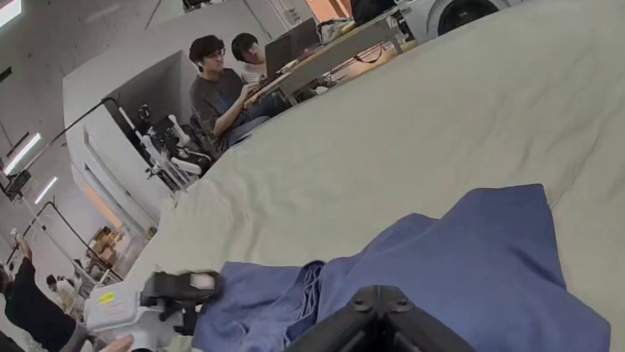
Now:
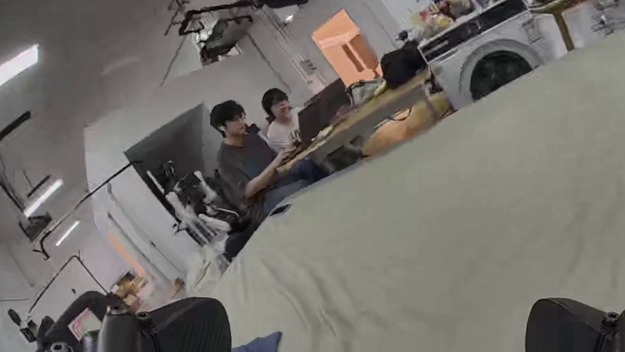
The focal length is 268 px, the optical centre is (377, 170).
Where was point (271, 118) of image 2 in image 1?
[245, 61]
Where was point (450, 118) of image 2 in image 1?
[413, 50]
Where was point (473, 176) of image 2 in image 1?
[410, 86]
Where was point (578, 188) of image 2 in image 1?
[504, 84]
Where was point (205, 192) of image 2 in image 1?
[179, 135]
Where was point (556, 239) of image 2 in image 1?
[470, 122]
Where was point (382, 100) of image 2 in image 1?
[347, 35]
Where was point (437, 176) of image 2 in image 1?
[379, 91]
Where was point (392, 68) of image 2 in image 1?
[361, 6]
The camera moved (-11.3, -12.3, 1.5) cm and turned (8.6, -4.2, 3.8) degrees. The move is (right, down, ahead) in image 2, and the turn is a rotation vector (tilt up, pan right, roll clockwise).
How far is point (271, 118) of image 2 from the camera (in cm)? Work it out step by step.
Same point in image 1: (245, 61)
Lens distortion: too large to triangulate
Estimated depth ≈ 198.7 cm
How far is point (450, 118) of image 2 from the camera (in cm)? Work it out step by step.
Same point in image 1: (413, 50)
Lens distortion: too large to triangulate
Estimated depth ≈ 102.9 cm
